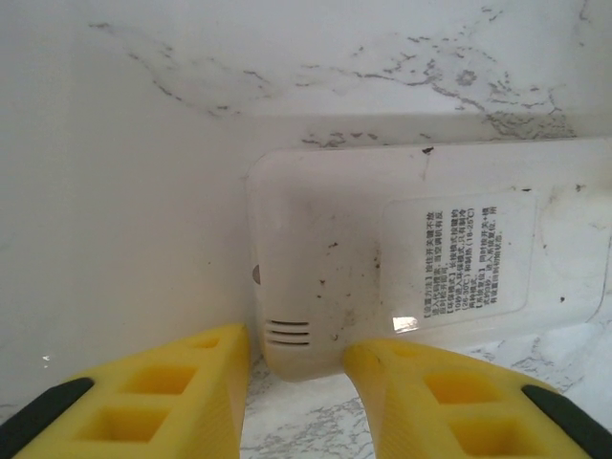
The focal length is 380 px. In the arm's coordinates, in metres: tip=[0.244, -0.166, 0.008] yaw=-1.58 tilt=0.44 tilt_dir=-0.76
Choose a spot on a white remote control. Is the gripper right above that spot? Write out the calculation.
White remote control: at (325, 220)
Where the gripper would land: (308, 344)
Error right in the image ≈ -0.001 m
Error up in the image ≈ 0.035 m
Image right, in the arm's axes = (cos(yaw), sin(yaw)) = (cos(-1.58), sin(-1.58)) = (-0.009, -1.000)
Image up, in the arm's axes = (-sin(yaw), cos(yaw)) = (1.000, -0.009)
Move = error right * image right + error up * image up = -0.001 * (-0.009, -1.000) + 0.035 * (1.000, -0.009) = (0.035, 0.001) m
New position = tip + move = (0.244, -0.166) + (0.035, 0.001) = (0.279, -0.165) m
Length of the move = sqrt(0.035^2 + 0.001^2) = 0.035 m
Lined up (within 0.02 m)? 0.035 >= 0.02, so no
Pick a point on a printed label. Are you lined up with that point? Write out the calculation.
Printed label: at (460, 258)
Where the gripper would land: (308, 344)
Error right in the image ≈ 0.032 m
Error up in the image ≈ 0.024 m
Image right, in the arm's axes = (cos(yaw), sin(yaw)) = (cos(-1.58), sin(-1.58)) = (-0.009, -1.000)
Image up, in the arm's axes = (-sin(yaw), cos(yaw)) = (1.000, -0.009)
Move = error right * image right + error up * image up = 0.032 * (-0.009, -1.000) + 0.024 * (1.000, -0.009) = (0.024, -0.032) m
New position = tip + move = (0.244, -0.166) + (0.024, -0.032) = (0.268, -0.198) m
Length of the move = sqrt(0.024^2 + (-0.032)^2) = 0.040 m
Lined up (within 0.02 m)? 0.040 >= 0.02, so no
